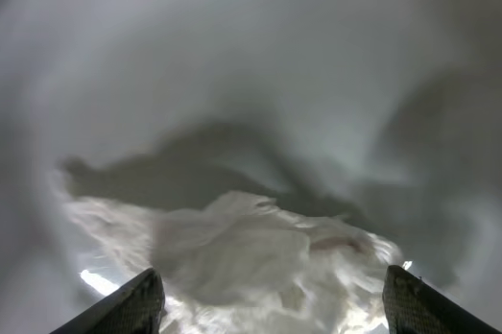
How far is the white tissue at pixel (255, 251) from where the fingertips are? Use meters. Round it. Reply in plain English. From the end effector fingertips to the white tissue at pixel (255, 251) it is 0.02 meters.
